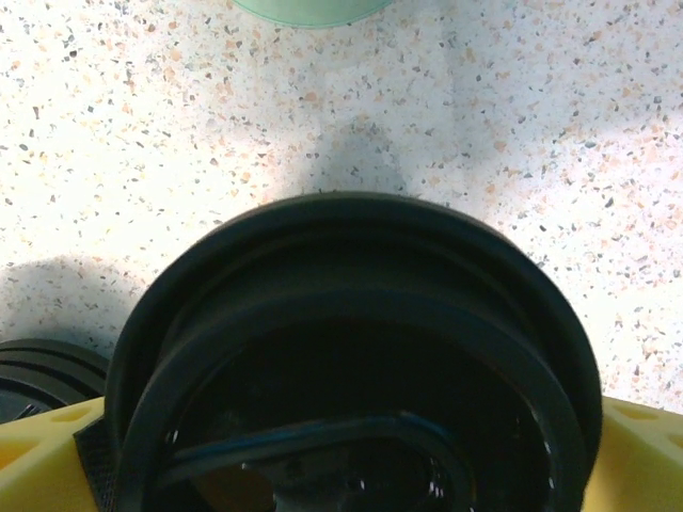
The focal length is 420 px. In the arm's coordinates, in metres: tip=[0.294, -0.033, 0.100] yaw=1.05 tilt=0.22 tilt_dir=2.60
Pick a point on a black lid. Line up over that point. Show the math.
Black lid: pixel (352, 353)
Where the gripper would land: (349, 415)
Gap right in the picture ≈ 0.001 m
Gap up in the picture ≈ 0.028 m
Picture right, in the arm's axes = (cos(yaw), sin(yaw)) = (cos(1.05), sin(1.05)) = (0.498, 0.867)
Picture up, in the arm's axes = (-sin(yaw), cos(yaw)) = (-0.867, 0.498)
Move = gap right × picture right + gap up × picture up = 0.001 × (0.498, 0.867) + 0.028 × (-0.867, 0.498) = (-0.024, 0.015) m
New position = tip + move = (0.294, -0.033) + (-0.024, 0.015) = (0.270, -0.018) m
Distance to move = √((-0.024)² + 0.015²) = 0.028 m
Lined up before moving (within 0.02 m)? 0.028 ≥ 0.02, so no
